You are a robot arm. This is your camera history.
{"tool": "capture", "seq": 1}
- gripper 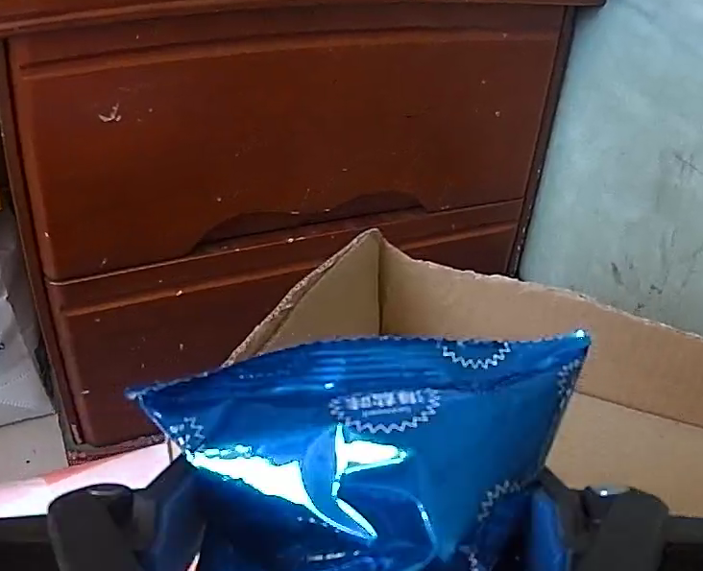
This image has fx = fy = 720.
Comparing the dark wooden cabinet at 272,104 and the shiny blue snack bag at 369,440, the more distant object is the dark wooden cabinet.
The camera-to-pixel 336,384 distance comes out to twelve centimetres.
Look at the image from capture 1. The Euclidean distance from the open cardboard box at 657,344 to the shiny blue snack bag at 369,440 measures twenty-seven centimetres.
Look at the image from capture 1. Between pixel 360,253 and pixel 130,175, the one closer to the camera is pixel 360,253.
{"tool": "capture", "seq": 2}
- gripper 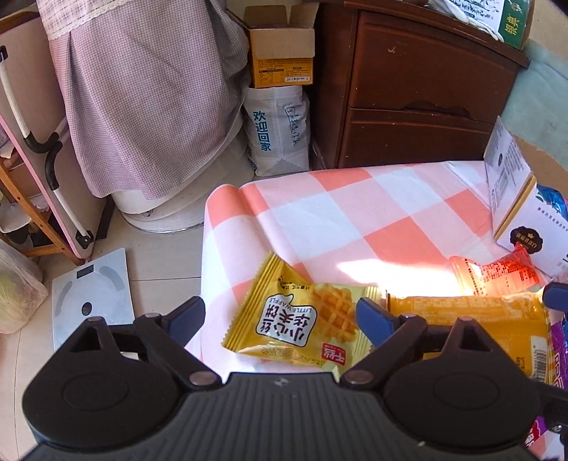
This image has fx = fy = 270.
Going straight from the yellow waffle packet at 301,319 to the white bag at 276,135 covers fifty-four centimetres.
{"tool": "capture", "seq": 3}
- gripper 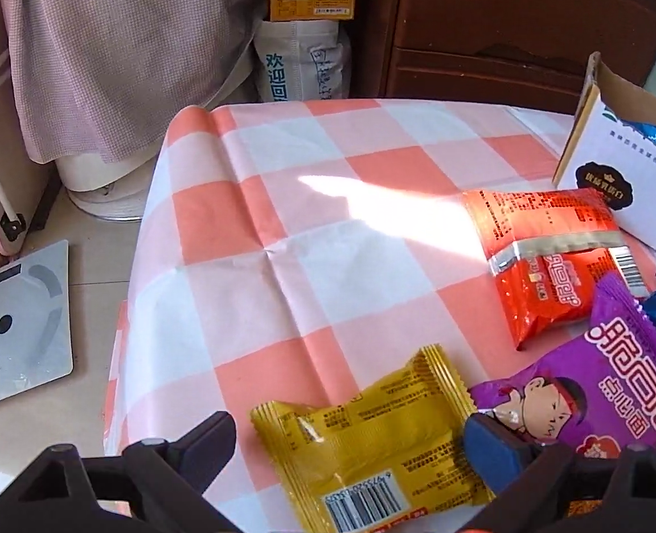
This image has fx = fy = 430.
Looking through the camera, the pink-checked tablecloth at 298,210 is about twenty-three centimetres away.
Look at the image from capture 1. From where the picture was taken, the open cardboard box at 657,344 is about thirty-four centimetres away.
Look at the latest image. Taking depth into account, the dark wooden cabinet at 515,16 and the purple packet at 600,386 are fifty-two centimetres apart.
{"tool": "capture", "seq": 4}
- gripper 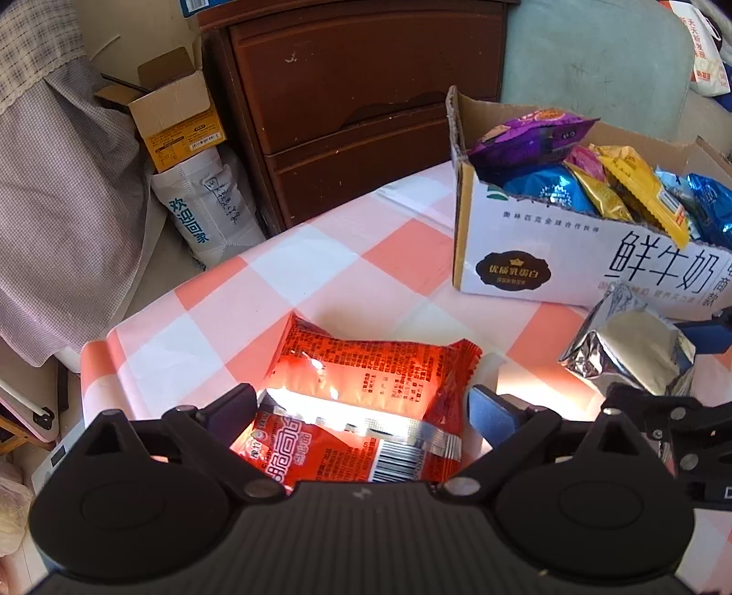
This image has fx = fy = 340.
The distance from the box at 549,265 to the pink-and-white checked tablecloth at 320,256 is fifteen centimetres.
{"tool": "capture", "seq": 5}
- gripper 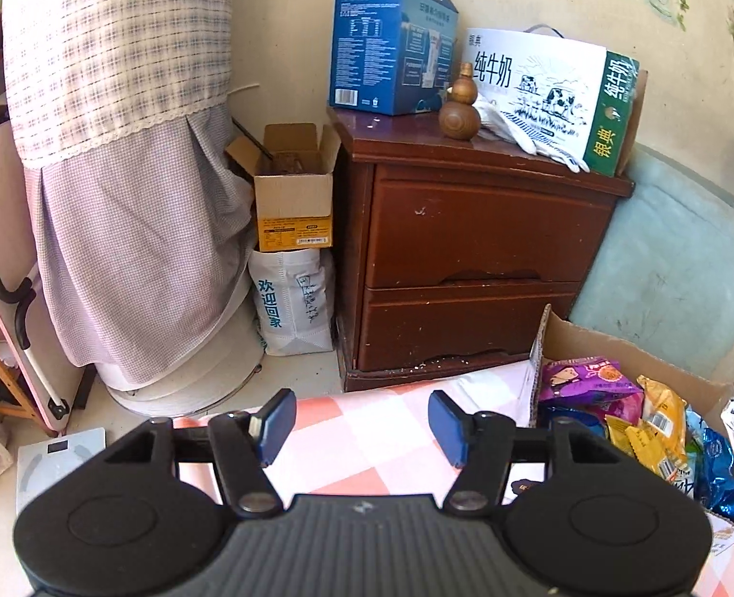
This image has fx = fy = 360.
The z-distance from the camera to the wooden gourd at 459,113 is forty centimetres.
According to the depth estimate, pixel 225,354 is sixty-four centimetres from the camera.
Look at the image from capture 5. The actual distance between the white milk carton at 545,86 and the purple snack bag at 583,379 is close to forty-eight centimetres.
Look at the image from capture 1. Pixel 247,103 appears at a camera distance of forty-eight centimetres.
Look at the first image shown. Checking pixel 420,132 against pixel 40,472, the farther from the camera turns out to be pixel 40,472.
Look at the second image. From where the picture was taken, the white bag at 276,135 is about fifty-nine centimetres away.
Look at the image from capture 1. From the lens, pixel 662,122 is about fifty-one centimetres away.
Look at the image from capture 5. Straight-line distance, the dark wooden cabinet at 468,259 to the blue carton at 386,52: thirty-five centimetres.
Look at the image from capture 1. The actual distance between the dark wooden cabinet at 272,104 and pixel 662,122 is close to thirty centimetres.
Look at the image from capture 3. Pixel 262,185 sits twenty-five centimetres from the camera.
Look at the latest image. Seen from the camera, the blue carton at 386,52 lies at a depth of forty-six centimetres.
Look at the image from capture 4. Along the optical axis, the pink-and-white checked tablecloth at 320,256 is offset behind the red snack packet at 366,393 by nine centimetres.
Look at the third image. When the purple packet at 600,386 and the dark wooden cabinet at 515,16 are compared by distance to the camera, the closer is the purple packet.
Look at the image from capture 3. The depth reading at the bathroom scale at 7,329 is fifty-one centimetres.
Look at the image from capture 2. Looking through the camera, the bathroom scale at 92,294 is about forty-nine centimetres away.
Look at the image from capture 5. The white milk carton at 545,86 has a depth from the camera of forty-six centimetres.
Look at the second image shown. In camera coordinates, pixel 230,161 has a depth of sixty-one centimetres.
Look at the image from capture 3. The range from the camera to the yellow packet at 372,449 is fourteen centimetres.
